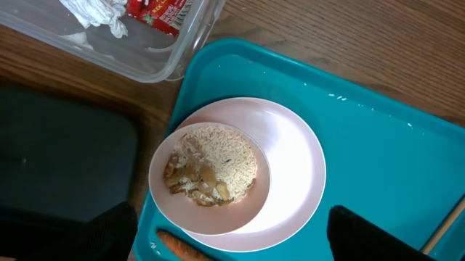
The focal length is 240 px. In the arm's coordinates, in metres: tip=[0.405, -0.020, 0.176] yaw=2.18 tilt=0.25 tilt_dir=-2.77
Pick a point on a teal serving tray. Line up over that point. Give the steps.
Teal serving tray: pixel (394, 148)
Spot straight below the gripper: (223, 130)
Error right in the image ≈ 0.211 m
Error up in the image ≈ -0.025 m
Image right, in the arm's axes = (cos(yaw), sin(yaw)) = (cos(2.18), sin(2.18)) = (-0.572, 0.820)
Image up, in the arm's axes = (-sin(yaw), cos(yaw)) = (-0.820, -0.572)
Move = error right × image right + error up × image up = 0.211 × (-0.572, 0.820) + (-0.025) × (-0.820, -0.572) = (-0.100, 0.187) m
New position = tip + move = (0.405, -0.020) + (-0.100, 0.187) = (0.305, 0.167) m
Length of the move = √((-0.100)² + 0.187²) = 0.212 m
Lined up already (within 0.02 m)? 0.212 ≥ 0.02, so no
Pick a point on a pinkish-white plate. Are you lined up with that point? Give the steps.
Pinkish-white plate: pixel (278, 130)
Spot straight below the gripper: (223, 130)
Error right in the image ≈ 0.063 m
Error up in the image ≈ -0.001 m
Image right, in the arm's axes = (cos(yaw), sin(yaw)) = (cos(2.18), sin(2.18)) = (-0.572, 0.820)
Image up, in the arm's axes = (-sin(yaw), cos(yaw)) = (-0.820, -0.572)
Move = error right × image right + error up × image up = 0.063 × (-0.572, 0.820) + (-0.001) × (-0.820, -0.572) = (-0.035, 0.052) m
New position = tip + move = (0.405, -0.020) + (-0.035, 0.052) = (0.370, 0.032) m
Length of the move = √((-0.035)² + 0.052²) = 0.063 m
Lined up (within 0.02 m)? 0.063 ≥ 0.02, so no
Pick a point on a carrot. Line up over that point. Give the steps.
Carrot: pixel (182, 249)
Spot straight below the gripper: (223, 130)
Error right in the image ≈ -0.051 m
Error up in the image ≈ -0.151 m
Image right, in the arm's axes = (cos(yaw), sin(yaw)) = (cos(2.18), sin(2.18)) = (-0.572, 0.820)
Image up, in the arm's axes = (-sin(yaw), cos(yaw)) = (-0.820, -0.572)
Move = error right × image right + error up × image up = -0.051 × (-0.572, 0.820) + (-0.151) × (-0.820, -0.572) = (0.153, 0.045) m
New position = tip + move = (0.405, -0.020) + (0.153, 0.045) = (0.558, 0.025) m
Length of the move = √(0.153² + 0.045²) = 0.159 m
Lined up already (within 0.02 m)? 0.159 ≥ 0.02, so no
